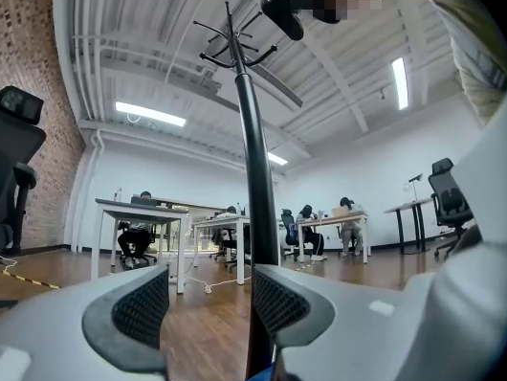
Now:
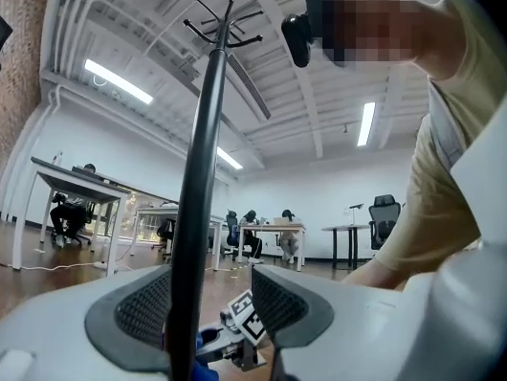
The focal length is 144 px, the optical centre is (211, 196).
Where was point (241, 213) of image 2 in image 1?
[296, 210]
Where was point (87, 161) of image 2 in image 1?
[142, 189]
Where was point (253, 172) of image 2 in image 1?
[300, 164]
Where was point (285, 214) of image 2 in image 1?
[343, 203]
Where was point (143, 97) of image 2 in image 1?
[176, 121]
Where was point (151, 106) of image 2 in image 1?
[186, 127]
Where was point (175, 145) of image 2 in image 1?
[216, 156]
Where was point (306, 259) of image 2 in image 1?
[372, 248]
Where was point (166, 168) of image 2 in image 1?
[213, 180]
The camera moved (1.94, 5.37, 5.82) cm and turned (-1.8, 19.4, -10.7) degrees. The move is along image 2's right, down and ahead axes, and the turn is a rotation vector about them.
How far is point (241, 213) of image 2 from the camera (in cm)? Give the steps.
Match in image 1: (296, 210)
Lens distortion: too large to triangulate
Depth ≈ 449.3 cm
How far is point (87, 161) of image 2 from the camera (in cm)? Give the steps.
Match in image 1: (142, 189)
Lens distortion: too large to triangulate
Depth ≈ 237.9 cm
